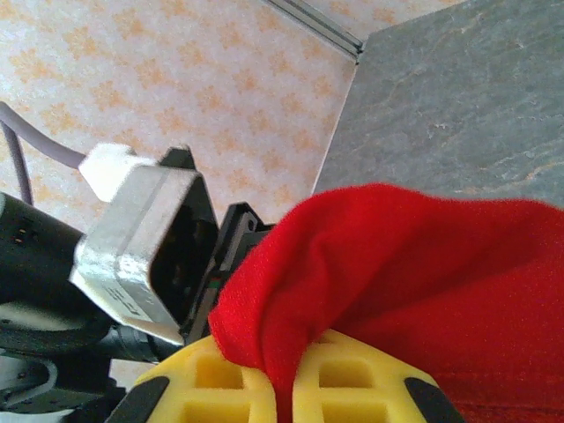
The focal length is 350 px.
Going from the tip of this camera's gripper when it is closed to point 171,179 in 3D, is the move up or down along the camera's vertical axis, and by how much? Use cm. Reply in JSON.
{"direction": "up", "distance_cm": 4.4}

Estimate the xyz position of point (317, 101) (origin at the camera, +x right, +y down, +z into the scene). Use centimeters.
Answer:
(7.9, -26.5, 85.3)

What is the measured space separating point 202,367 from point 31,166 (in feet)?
2.342

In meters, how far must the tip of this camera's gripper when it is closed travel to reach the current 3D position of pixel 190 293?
0.052

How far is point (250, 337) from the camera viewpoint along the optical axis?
0.211ft

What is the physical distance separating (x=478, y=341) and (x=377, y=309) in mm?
29

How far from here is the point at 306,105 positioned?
842 millimetres

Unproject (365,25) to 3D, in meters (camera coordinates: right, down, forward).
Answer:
(0.176, -0.405, 0.756)

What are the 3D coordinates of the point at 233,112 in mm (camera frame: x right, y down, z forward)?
(-117, -214, 767)

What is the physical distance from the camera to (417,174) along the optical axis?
0.557 m

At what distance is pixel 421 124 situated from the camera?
0.578 m

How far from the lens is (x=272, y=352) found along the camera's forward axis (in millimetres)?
64

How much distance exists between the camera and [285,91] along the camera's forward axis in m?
0.811

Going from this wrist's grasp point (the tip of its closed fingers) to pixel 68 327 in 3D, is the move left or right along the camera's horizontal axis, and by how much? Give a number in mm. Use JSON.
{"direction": "left", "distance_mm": 115}

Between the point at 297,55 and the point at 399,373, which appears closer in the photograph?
the point at 399,373

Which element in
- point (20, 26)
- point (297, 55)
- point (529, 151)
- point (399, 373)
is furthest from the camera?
point (297, 55)

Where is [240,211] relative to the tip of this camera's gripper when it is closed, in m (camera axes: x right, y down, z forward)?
(-0.024, -0.034, 0.088)

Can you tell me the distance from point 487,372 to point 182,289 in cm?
9.8

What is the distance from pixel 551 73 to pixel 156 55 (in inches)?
25.58

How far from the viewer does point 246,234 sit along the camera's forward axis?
6.73 inches

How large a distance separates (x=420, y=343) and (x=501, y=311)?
0.024m

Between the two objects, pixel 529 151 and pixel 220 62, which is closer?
pixel 529 151

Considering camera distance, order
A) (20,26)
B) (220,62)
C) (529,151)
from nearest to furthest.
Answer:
(529,151)
(20,26)
(220,62)

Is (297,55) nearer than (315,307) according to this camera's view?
No

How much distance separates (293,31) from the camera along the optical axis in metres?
0.787

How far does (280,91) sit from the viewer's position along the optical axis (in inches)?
31.71

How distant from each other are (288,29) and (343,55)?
0.521 ft
